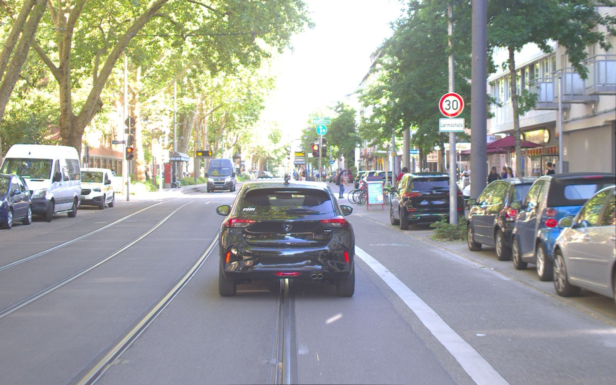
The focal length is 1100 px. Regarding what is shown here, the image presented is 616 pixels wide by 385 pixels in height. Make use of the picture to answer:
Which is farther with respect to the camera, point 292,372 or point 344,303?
point 344,303

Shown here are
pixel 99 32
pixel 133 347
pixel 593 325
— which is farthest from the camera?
pixel 99 32

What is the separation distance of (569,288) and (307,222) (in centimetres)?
361

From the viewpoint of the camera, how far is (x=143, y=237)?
2657 centimetres

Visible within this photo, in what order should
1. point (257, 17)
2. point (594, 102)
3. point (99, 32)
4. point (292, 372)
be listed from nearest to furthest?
point (292, 372)
point (594, 102)
point (257, 17)
point (99, 32)

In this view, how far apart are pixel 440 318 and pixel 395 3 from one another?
35149 mm

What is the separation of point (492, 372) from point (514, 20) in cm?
1826

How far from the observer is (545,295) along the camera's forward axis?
14.7 metres

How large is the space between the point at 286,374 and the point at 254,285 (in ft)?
15.3

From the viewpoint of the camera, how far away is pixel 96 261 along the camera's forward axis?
19.2 meters

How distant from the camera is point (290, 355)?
31.7ft

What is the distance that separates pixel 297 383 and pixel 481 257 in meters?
12.8

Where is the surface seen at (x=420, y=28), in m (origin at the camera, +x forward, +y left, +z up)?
(45.34, -4.71, 6.56)

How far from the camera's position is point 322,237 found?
1289 centimetres

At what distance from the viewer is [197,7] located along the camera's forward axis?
195 ft

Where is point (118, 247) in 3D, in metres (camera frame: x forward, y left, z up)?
(22.78, 3.89, -1.21)

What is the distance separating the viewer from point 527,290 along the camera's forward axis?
1517 centimetres

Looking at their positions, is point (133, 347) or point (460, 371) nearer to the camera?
point (460, 371)

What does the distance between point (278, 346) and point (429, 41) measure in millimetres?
36137

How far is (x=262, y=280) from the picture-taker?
1291cm

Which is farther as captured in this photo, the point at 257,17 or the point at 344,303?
the point at 257,17

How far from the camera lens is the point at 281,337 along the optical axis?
1042 centimetres

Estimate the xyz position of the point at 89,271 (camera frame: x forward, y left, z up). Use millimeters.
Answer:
(17472, 3439, -1307)
